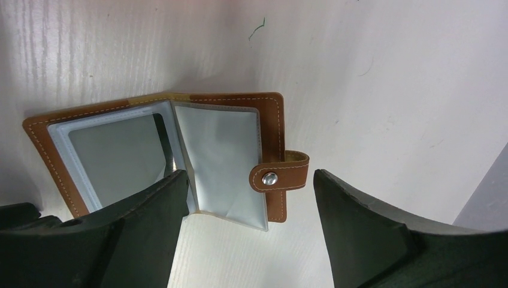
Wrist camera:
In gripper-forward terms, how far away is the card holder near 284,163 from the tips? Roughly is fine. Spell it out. Nine millimetres
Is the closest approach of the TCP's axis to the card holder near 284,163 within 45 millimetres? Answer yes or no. Yes
